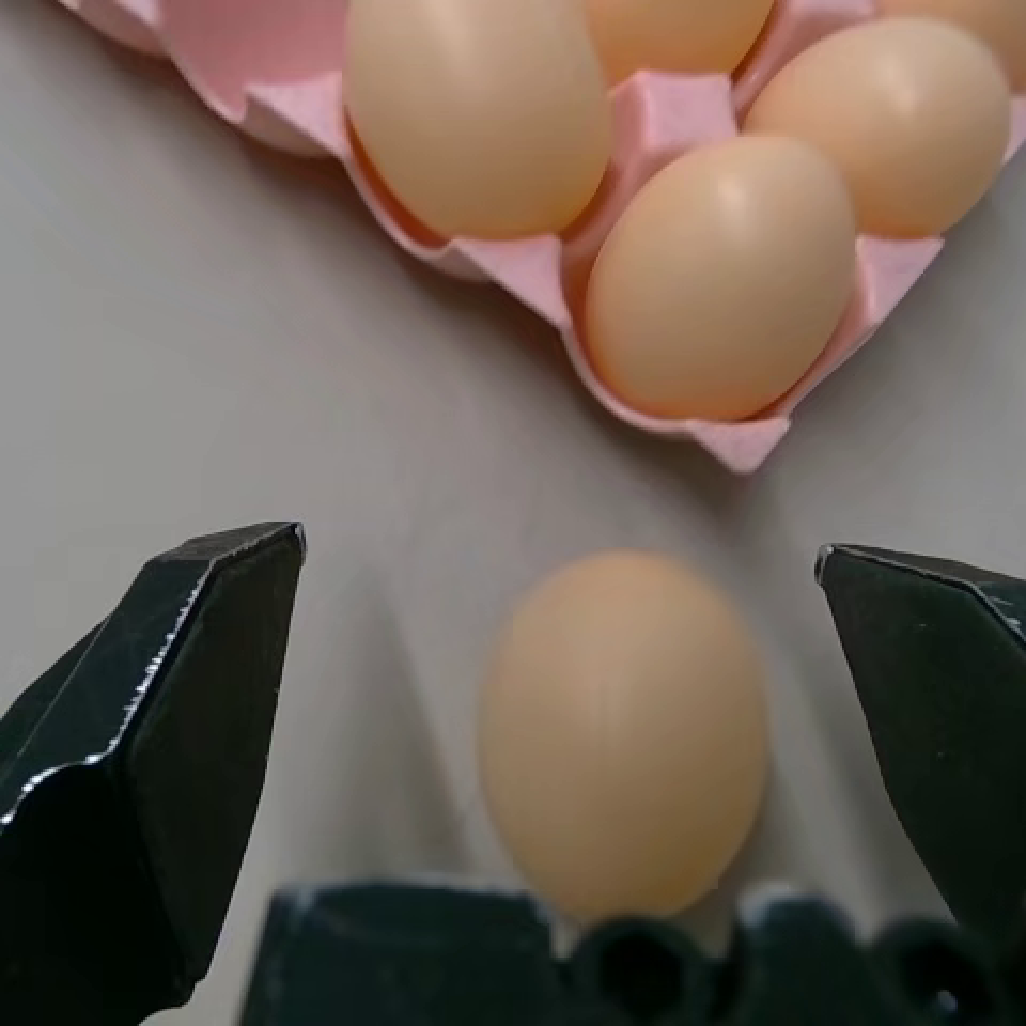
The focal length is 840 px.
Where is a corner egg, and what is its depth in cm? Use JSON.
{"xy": [723, 268], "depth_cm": 12.6}
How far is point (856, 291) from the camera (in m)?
0.137
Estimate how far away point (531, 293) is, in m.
0.133
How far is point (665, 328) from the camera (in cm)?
13.0
